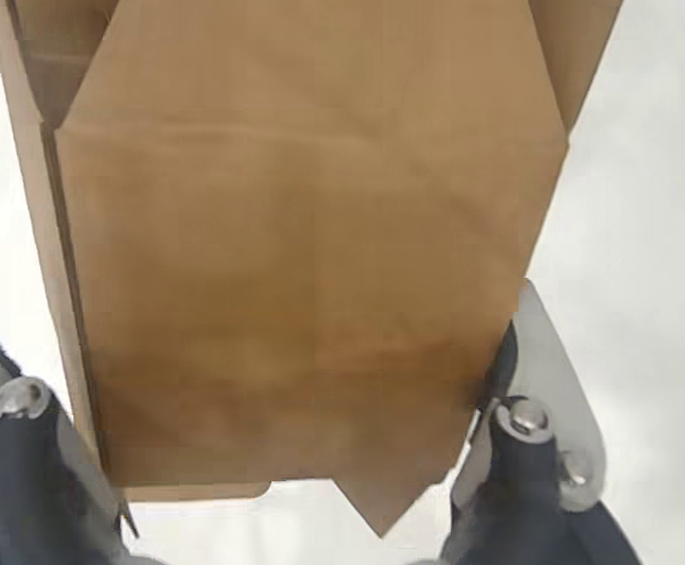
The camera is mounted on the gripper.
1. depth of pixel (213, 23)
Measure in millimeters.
69mm
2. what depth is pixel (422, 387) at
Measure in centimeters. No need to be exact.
11cm
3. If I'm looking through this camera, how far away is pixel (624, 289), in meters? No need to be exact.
0.33m
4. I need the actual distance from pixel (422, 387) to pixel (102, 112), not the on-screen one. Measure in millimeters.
80mm
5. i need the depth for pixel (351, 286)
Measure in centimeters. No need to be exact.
9cm
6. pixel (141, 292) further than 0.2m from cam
no
